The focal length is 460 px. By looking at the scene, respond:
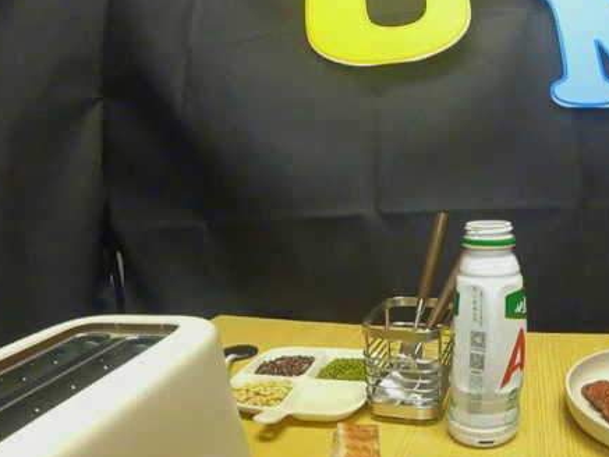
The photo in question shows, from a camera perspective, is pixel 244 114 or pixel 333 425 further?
pixel 244 114

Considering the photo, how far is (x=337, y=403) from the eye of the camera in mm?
406

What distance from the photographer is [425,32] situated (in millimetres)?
654

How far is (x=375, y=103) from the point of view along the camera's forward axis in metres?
0.689

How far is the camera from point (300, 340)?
24.91 inches

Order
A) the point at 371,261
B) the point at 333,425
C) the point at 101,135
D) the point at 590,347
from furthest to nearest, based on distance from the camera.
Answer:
the point at 101,135
the point at 371,261
the point at 590,347
the point at 333,425

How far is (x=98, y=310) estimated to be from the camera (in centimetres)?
89.1

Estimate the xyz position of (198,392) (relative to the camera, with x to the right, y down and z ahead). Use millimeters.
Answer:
(-51, 83, 192)

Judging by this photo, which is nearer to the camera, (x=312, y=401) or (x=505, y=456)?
(x=505, y=456)

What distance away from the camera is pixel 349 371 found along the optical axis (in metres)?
0.489

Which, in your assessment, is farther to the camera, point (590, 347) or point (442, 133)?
point (442, 133)

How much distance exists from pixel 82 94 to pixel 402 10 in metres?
0.654

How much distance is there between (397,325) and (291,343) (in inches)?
8.73

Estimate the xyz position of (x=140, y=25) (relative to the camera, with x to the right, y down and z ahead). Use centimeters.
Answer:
(-37.0, -51.9, 86.0)

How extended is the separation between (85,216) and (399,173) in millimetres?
632

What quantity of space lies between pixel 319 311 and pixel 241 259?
173 mm

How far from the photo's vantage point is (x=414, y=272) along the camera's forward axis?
676 mm

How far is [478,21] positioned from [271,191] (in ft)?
1.540

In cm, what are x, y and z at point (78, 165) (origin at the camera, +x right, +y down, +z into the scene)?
(-47.0, -16.8, 86.3)

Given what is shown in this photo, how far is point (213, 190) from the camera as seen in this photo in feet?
2.639

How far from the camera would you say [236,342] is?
65.4cm

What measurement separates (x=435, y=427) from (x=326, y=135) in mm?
526

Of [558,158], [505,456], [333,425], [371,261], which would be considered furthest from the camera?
[371,261]
